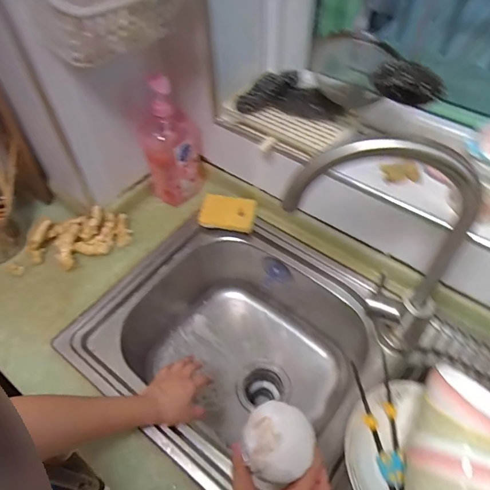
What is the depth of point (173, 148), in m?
0.744
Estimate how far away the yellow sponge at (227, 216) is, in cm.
83.3
